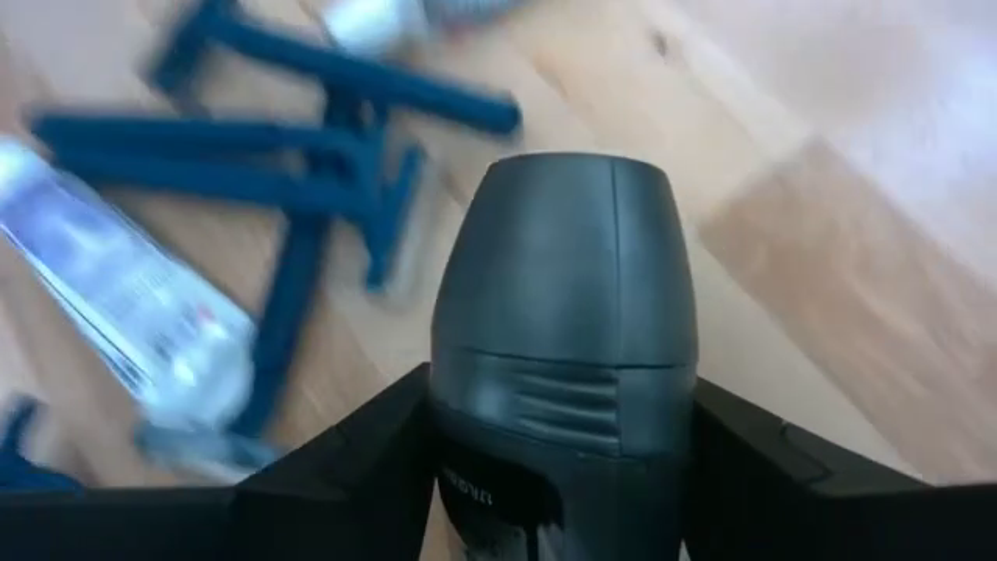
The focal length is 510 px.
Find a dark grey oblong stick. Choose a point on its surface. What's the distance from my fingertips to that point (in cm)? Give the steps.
Where the fingertips would meet: at (548, 374), depth ~ 11.0 cm
Dark grey oblong stick: at (563, 326), depth ~ 7.2 cm
Forward = object depth - fingertip depth = 7.2 - 11.0 = -3.8 cm
Right of the fingertips ~ -0.1 cm
Down from the fingertips ~ -1.3 cm
Straight-line distance = sqrt(forward**2 + right**2 + down**2) = sqrt((-3.8)**2 + (-0.1)**2 + (-1.3)**2) = 4.0 cm
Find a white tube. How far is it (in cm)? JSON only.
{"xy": [126, 296], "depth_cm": 13.0}
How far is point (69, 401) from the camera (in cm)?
13.6
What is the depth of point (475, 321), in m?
0.08
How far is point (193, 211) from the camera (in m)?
0.15
